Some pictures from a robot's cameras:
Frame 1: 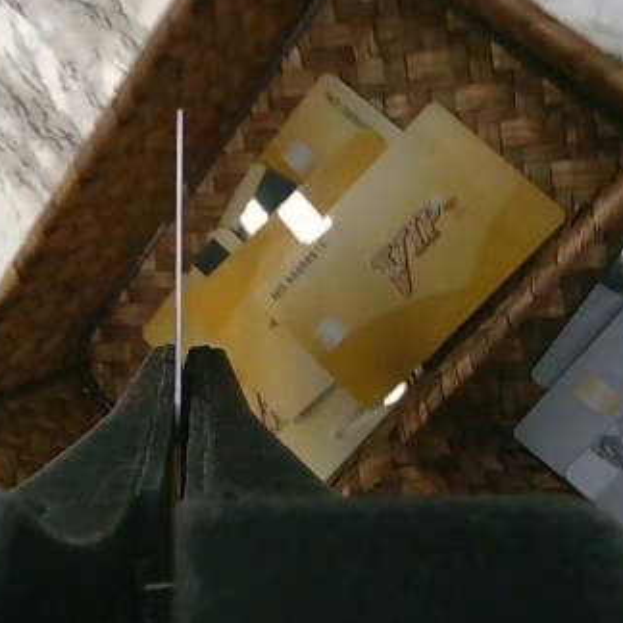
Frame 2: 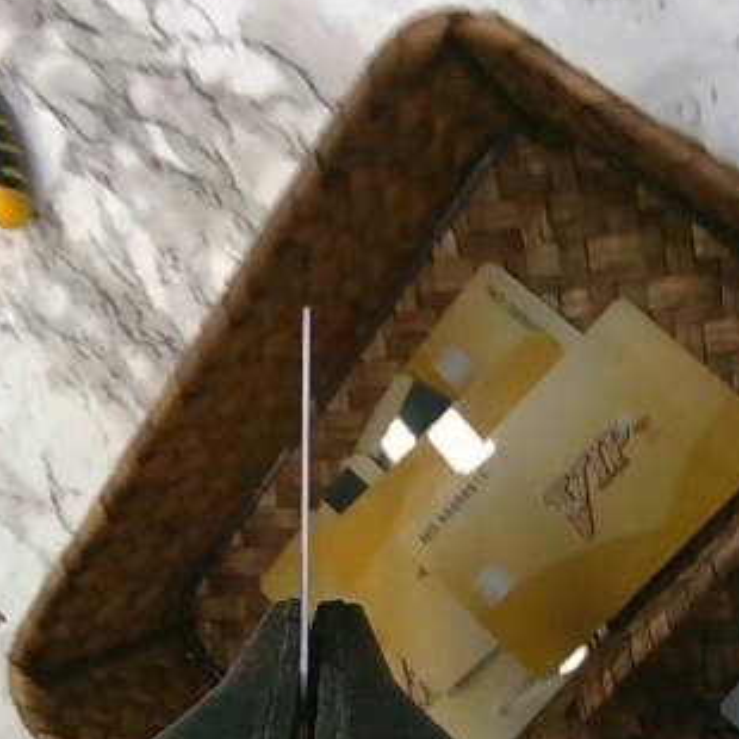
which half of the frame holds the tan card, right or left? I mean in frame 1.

right

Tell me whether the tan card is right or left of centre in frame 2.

right

